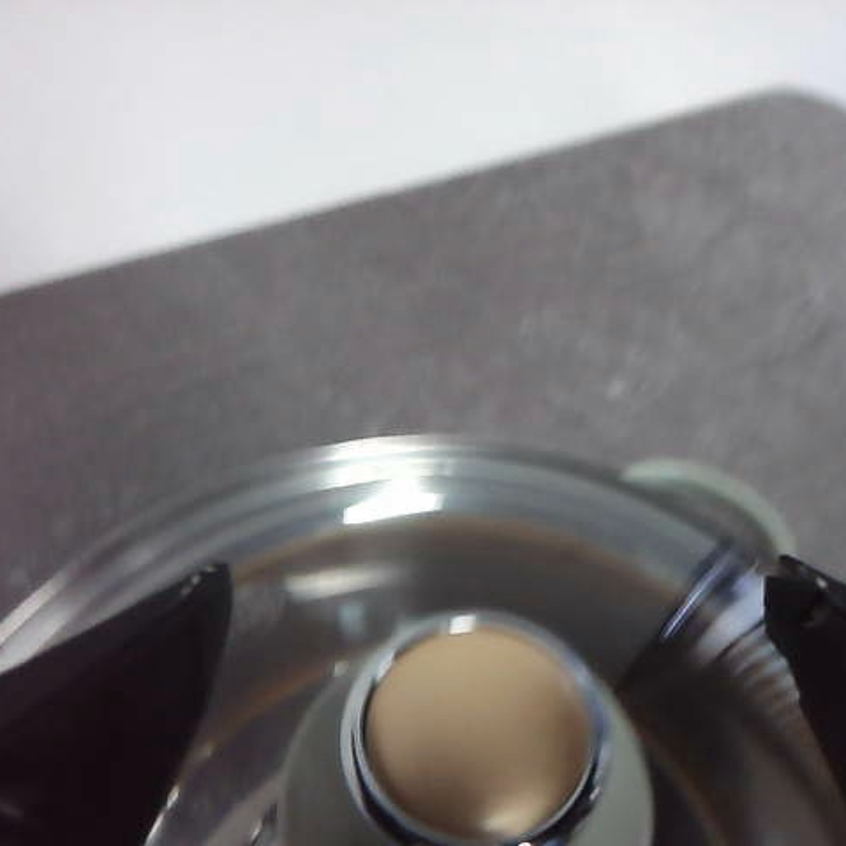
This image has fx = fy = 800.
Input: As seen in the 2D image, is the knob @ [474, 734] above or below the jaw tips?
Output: In the 2D image, the knob @ [474, 734] is below the jaw tips.
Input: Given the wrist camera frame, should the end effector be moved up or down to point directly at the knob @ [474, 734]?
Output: Go down to aim at the knob @ [474, 734].
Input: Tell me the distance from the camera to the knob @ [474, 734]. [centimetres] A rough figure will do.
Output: Approximately 15 cm.
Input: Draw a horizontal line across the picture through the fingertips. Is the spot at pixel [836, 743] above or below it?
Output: In the picture, the spot at pixel [836, 743] is below the fingertips.
